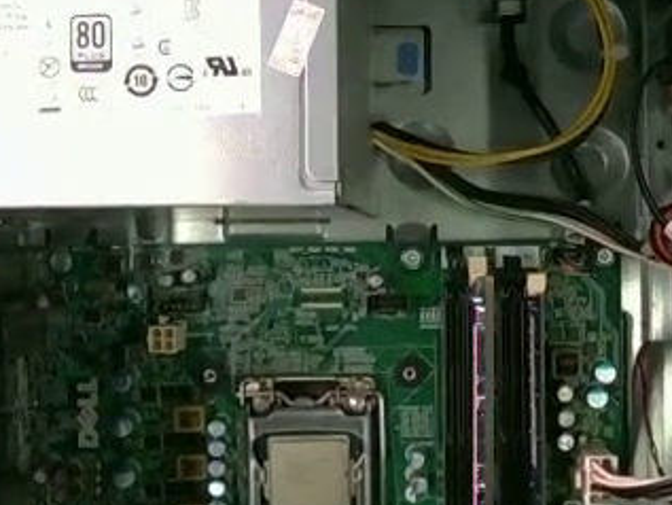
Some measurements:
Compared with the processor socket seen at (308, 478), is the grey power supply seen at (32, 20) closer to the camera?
yes
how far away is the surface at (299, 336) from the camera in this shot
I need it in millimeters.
320 millimeters
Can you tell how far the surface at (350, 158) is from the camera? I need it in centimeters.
20.7 centimeters
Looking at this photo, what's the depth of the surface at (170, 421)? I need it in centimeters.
32.5 centimeters
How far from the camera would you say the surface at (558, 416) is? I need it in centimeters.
30.2 centimeters
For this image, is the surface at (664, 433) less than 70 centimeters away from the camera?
yes
